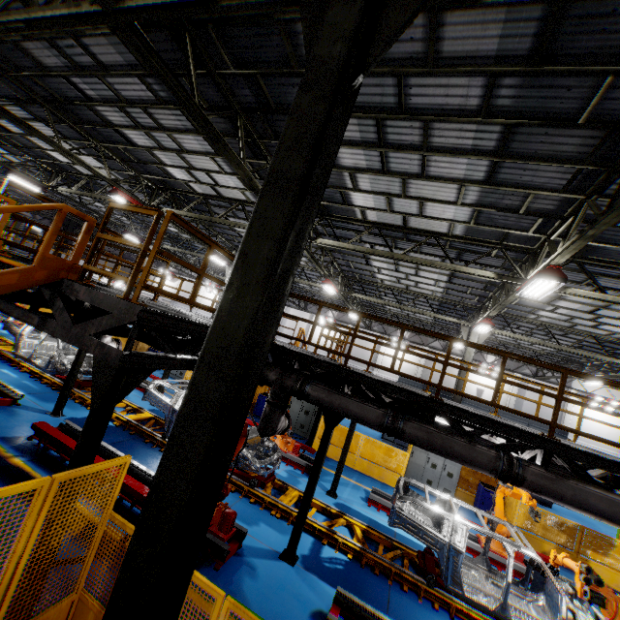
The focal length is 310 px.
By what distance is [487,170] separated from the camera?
670cm

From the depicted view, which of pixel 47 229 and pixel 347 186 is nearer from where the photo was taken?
pixel 47 229

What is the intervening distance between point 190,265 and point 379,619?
6868 mm

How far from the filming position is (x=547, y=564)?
21.7 feet

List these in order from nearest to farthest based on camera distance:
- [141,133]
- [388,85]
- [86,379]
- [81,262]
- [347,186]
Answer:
[388,85] < [347,186] < [141,133] < [86,379] < [81,262]

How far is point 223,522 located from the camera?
6.12 metres

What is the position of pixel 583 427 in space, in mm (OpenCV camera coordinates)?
(22705, 9765, 25719)

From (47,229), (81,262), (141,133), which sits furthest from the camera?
(81,262)

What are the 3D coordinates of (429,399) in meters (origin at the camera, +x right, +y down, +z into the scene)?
(2.46, 1.85, 6.39)

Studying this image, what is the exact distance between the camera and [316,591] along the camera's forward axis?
5.96m

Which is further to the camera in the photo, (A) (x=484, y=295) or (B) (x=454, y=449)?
(A) (x=484, y=295)

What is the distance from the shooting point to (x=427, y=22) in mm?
4336

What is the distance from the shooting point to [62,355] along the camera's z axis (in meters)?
11.5

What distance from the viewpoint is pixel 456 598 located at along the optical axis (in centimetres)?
673

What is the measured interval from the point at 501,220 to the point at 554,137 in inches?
120

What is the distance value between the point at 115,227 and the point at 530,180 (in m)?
31.7

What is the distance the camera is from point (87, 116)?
1012 centimetres

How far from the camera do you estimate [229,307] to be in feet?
8.57

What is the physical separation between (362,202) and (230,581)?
31.9ft

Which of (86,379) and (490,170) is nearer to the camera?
(490,170)

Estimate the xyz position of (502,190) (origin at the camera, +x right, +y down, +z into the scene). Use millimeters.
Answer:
(4427, -2754, 7137)

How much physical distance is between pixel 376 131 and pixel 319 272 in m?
13.8

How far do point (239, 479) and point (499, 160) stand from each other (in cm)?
1000
